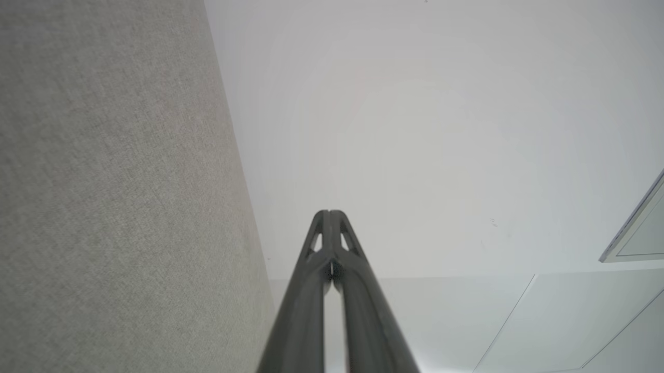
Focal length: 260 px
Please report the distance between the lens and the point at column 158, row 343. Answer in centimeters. 19.7 centimeters
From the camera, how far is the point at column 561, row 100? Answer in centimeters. 49.5 centimeters
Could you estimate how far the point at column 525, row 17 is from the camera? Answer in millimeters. 433 millimeters
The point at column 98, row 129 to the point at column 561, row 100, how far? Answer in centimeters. 70.8 centimeters
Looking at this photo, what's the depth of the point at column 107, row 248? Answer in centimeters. 15.6 centimeters
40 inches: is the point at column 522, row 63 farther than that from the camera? no
